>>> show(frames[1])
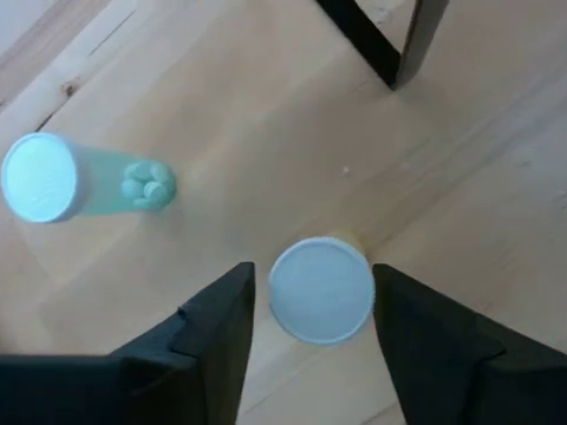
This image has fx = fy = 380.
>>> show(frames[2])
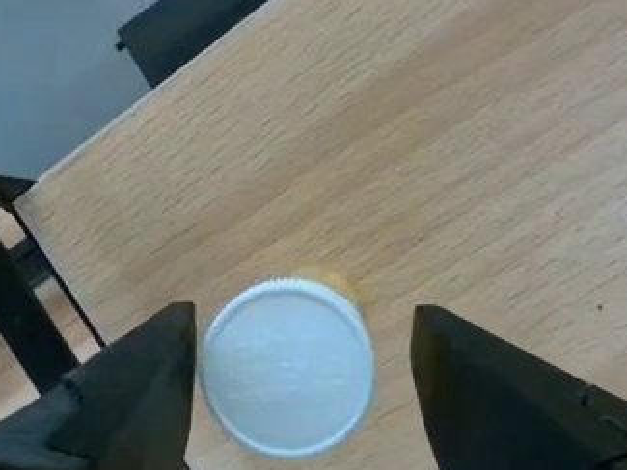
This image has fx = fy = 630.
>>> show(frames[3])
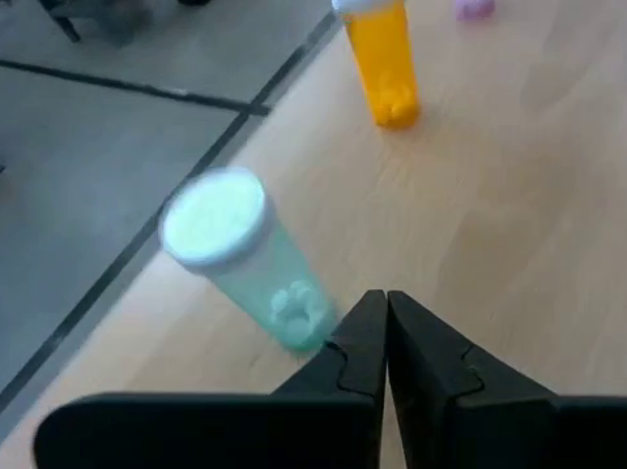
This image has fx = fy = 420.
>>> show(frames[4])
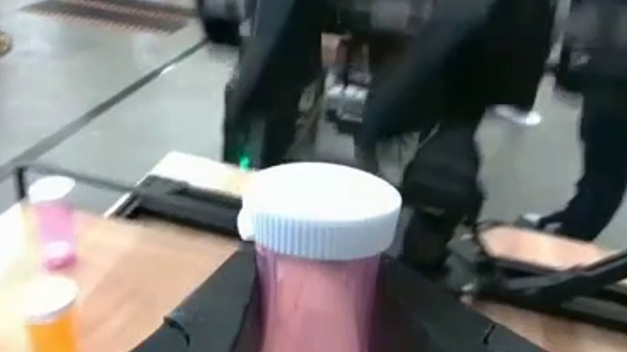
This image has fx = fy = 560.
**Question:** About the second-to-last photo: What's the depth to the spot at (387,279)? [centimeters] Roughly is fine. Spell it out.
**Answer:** fourteen centimetres

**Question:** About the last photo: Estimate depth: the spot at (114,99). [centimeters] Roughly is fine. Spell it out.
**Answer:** three hundred nine centimetres

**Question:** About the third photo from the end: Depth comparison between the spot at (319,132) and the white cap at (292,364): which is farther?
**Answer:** the spot at (319,132)

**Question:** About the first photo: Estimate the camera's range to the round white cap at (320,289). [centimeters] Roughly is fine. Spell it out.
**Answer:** ten centimetres

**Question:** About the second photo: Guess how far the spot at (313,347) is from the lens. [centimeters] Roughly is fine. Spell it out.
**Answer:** eight centimetres

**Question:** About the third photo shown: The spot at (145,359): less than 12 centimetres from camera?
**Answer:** no

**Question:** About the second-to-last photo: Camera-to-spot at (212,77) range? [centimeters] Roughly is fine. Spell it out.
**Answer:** two hundred twenty-seven centimetres

